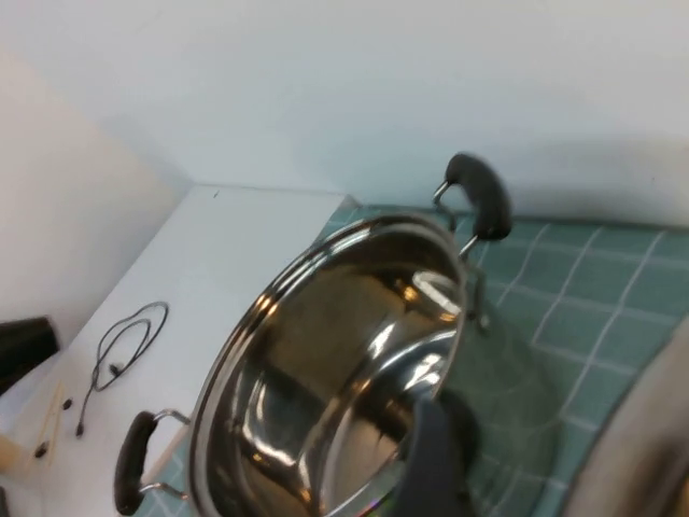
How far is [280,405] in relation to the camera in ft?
1.647

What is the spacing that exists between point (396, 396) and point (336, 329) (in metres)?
0.070

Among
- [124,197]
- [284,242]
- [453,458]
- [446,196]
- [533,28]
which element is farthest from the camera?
[124,197]

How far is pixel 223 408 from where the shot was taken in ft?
1.588

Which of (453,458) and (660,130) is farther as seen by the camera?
(660,130)

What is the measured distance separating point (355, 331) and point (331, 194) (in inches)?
11.68

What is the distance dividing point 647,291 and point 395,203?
30.7 cm

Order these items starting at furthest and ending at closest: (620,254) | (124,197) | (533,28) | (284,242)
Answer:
(124,197) > (284,242) > (620,254) > (533,28)

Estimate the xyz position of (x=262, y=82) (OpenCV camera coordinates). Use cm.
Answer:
(-7.4, -17.5, 60.2)

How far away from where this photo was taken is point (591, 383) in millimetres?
412

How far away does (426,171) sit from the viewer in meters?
0.582

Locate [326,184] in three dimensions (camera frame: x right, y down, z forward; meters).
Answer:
(-0.018, -0.099, 0.736)

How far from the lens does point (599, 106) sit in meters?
0.390

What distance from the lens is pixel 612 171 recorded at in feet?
1.441

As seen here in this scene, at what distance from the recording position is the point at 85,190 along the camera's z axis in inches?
43.34

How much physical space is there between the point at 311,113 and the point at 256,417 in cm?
28.1

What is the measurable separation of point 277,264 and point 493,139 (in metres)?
0.369

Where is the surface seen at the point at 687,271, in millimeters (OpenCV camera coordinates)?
(216, 0, 412)

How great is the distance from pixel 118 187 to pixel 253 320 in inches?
28.63

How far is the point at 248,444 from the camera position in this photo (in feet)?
1.585

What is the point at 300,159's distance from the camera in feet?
2.318

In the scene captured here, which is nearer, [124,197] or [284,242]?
[284,242]

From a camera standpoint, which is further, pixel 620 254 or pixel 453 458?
pixel 620 254
